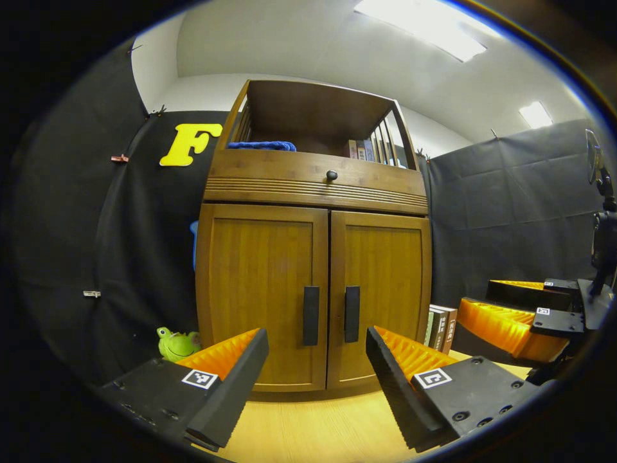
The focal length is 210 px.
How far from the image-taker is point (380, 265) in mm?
452

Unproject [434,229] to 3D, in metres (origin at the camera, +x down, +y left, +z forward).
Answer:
(-0.014, -0.862, 1.228)

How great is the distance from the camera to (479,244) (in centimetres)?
92.1

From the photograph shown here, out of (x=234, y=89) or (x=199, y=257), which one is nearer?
(x=199, y=257)

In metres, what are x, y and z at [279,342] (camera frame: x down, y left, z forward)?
(0.274, 0.065, 0.387)

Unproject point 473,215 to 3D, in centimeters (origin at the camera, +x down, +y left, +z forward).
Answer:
(-11.9, -103.0, 97.8)

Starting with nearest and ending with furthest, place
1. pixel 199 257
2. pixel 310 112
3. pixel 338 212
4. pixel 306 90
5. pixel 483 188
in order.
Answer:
pixel 199 257 < pixel 338 212 < pixel 306 90 < pixel 310 112 < pixel 483 188

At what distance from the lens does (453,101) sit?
149.7cm

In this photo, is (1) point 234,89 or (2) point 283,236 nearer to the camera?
(2) point 283,236

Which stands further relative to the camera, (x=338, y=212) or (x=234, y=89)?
(x=234, y=89)

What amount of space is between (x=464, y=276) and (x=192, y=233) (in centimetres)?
149.4

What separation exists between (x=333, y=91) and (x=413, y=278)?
2.644 ft

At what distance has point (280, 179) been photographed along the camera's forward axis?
447 mm

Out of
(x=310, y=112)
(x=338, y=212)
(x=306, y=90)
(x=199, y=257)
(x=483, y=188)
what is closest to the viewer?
(x=199, y=257)

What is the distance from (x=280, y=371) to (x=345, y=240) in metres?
0.39

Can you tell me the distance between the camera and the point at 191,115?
902 mm

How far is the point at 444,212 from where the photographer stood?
3.868 feet

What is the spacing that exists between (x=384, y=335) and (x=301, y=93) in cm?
89.1

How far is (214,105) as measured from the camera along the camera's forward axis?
3.556ft

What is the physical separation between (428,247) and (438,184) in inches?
42.78

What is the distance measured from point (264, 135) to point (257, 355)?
39.40 inches

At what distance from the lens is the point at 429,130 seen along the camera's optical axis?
6.025 ft

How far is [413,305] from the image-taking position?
44.9cm
